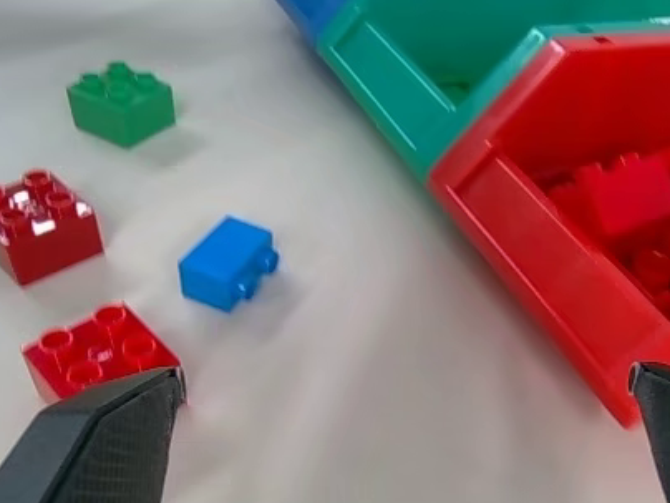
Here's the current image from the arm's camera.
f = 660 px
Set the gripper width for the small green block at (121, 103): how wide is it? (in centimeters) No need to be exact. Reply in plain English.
The width of the small green block at (121, 103) is 5cm.

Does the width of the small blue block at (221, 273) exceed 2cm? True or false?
True

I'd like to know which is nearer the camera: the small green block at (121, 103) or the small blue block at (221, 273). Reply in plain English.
Comparing the small green block at (121, 103) with the small blue block at (221, 273), the nearer to the camera is the small blue block.

